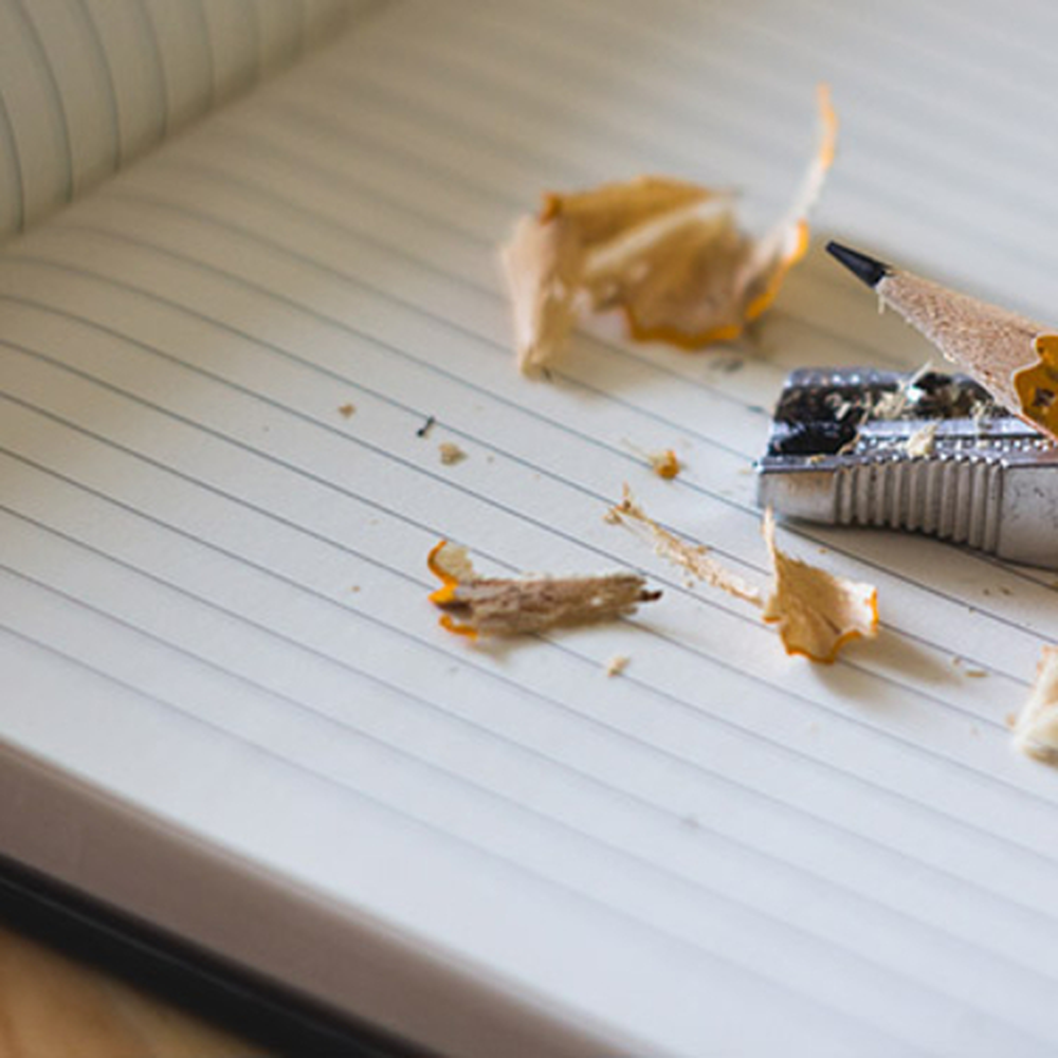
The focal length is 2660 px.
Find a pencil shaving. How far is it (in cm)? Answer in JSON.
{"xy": [654, 261], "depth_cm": 21.5}
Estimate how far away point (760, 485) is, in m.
0.193
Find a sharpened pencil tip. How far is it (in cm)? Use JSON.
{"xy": [860, 263], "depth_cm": 19.1}
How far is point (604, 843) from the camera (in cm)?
17.0
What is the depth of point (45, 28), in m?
0.209
